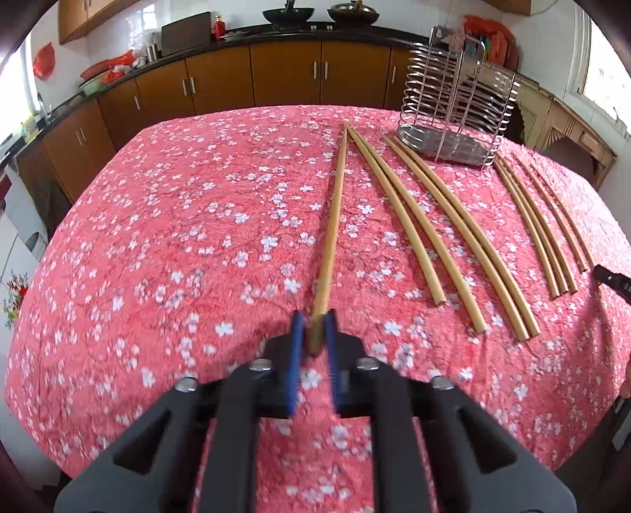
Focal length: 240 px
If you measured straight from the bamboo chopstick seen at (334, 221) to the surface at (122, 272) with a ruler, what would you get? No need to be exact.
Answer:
17 cm.
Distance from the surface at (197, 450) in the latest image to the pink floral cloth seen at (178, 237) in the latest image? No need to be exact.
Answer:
15 cm.
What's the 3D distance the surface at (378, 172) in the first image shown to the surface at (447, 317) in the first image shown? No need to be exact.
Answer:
14 cm.
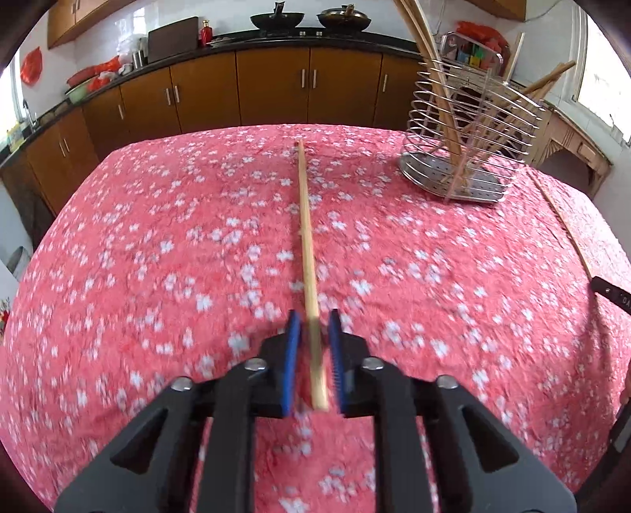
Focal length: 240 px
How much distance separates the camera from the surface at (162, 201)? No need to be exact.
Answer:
19 cm.
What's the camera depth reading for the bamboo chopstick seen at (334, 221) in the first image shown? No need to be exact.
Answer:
17 cm.
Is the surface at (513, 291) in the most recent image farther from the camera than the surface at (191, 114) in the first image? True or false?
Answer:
False.
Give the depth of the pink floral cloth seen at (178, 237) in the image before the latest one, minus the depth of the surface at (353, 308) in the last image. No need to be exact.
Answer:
3 cm.
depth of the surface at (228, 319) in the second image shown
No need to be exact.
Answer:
13 cm.
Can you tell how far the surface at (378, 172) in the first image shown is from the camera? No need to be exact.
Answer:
21 cm.
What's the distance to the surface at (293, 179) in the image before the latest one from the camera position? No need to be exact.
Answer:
20 cm.
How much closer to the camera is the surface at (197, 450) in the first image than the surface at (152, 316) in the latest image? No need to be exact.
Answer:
7 cm.
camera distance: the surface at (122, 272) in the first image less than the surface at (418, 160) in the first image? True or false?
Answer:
True.
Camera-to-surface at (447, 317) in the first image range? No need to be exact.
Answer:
13 cm.
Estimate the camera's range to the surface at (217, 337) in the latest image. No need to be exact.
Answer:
12 cm.
